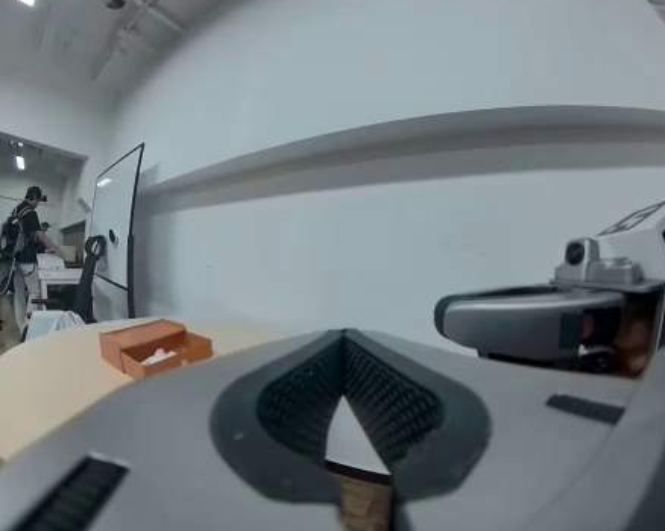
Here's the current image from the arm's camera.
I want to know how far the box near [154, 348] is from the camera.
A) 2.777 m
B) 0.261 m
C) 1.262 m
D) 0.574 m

D

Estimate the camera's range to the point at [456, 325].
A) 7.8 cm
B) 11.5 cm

B

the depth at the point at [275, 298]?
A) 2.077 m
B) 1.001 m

B

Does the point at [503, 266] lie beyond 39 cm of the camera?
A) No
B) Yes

B

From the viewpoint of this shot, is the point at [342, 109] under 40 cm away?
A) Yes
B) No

B

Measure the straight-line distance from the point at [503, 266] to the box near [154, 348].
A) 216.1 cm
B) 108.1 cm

B

